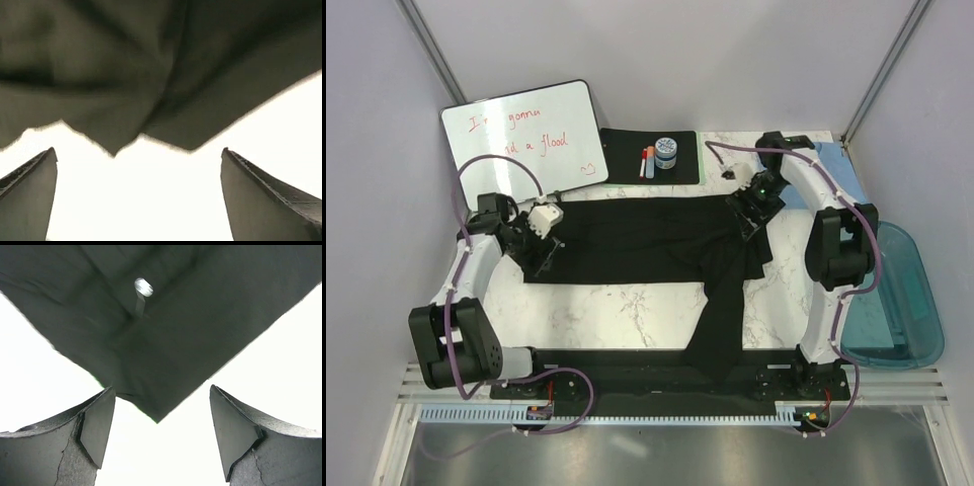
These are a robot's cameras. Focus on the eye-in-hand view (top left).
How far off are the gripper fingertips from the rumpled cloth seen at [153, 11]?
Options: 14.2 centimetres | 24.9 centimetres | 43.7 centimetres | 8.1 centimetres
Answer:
8.1 centimetres
